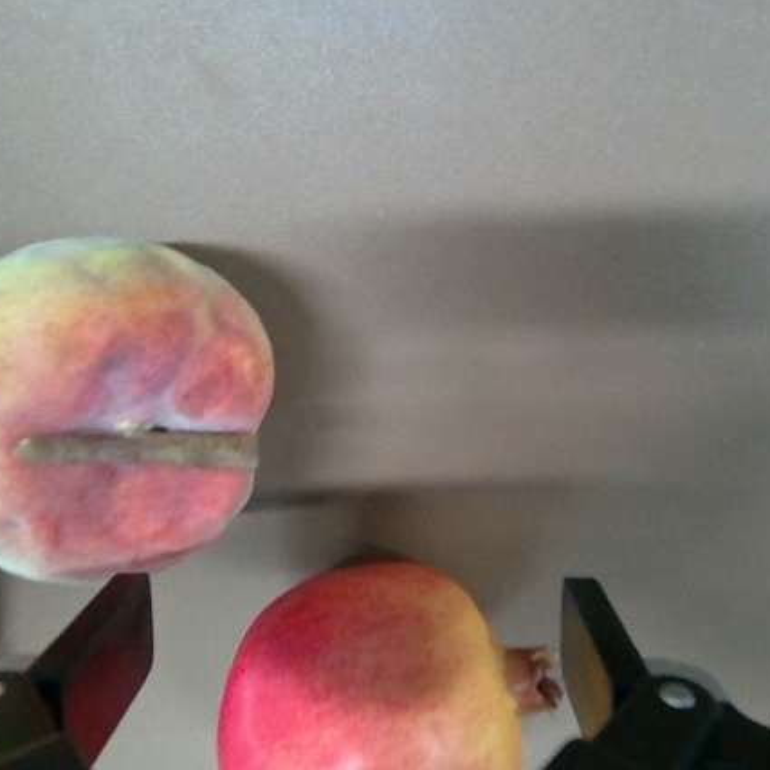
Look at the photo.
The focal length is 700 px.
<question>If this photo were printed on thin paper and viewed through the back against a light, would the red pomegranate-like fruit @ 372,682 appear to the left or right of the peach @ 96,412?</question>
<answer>Left.</answer>
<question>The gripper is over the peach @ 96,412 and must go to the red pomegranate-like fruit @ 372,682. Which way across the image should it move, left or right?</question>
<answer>Right.</answer>
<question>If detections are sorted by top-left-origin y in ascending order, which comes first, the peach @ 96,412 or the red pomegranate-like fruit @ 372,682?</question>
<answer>The peach.</answer>
